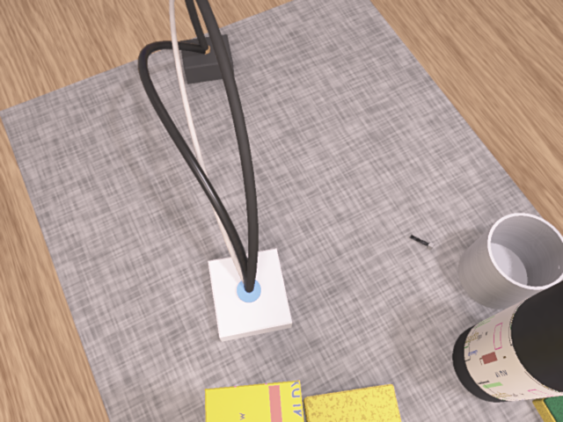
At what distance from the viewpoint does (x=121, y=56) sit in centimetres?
178.9

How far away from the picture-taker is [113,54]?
1791mm

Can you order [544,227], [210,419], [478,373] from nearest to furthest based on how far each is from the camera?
[210,419] < [478,373] < [544,227]

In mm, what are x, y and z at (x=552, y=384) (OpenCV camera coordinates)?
(225, 144, 411)

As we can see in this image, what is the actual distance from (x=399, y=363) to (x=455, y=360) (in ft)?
0.21

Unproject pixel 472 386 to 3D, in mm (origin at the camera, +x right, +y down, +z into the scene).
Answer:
(211, 194, 546)

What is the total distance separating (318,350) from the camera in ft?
1.91

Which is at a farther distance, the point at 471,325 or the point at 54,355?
the point at 54,355

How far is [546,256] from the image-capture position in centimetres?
57.5

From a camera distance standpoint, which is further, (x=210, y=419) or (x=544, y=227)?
(x=544, y=227)

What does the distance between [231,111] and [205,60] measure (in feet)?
0.95

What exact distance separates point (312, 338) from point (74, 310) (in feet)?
0.94

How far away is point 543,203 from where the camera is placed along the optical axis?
5.195ft

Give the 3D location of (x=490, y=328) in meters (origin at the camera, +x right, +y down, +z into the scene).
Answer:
(0.207, 0.116, 0.490)

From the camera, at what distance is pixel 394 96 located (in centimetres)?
73.1

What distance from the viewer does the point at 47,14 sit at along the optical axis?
6.109ft

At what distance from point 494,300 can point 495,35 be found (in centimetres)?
159.6

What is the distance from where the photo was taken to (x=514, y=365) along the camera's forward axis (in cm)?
44.1

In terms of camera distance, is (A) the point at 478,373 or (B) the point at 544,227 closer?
(A) the point at 478,373

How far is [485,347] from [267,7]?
1699 mm

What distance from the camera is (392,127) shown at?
27.93 inches

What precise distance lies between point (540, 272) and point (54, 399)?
124.7 cm

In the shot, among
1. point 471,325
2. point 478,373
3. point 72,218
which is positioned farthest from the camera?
point 72,218
